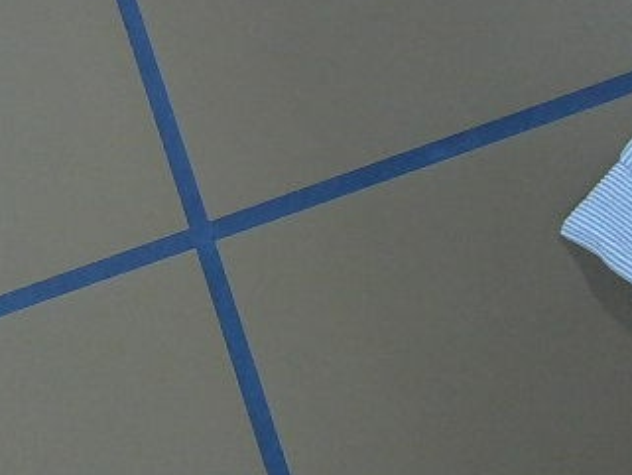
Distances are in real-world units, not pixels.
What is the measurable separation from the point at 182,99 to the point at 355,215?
10.3 cm

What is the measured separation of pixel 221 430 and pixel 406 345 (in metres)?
0.093

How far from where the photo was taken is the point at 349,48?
1.458 feet

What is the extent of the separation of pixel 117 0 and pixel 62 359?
0.595 feet

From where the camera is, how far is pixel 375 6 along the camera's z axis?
44.6 centimetres

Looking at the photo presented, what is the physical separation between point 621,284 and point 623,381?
0.042m

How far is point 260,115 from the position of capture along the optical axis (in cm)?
44.3

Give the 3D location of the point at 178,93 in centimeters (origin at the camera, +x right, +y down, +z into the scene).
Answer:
(-6.8, -7.1, 44.7)

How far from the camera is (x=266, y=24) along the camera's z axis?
448 mm

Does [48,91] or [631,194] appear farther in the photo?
[48,91]

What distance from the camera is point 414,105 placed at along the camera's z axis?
17.29 inches

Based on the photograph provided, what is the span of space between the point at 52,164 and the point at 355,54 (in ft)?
0.523

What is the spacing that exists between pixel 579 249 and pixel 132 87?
22.5 centimetres

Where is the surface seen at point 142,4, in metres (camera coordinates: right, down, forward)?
(-0.088, -0.118, 0.454)

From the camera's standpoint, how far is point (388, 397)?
16.66 inches

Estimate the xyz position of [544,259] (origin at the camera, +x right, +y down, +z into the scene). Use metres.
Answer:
(0.103, 0.009, 0.427)

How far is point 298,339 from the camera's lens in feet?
1.407

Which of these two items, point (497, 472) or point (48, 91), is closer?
point (497, 472)

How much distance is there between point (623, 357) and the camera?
16.51 inches

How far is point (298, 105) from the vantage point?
1.452ft
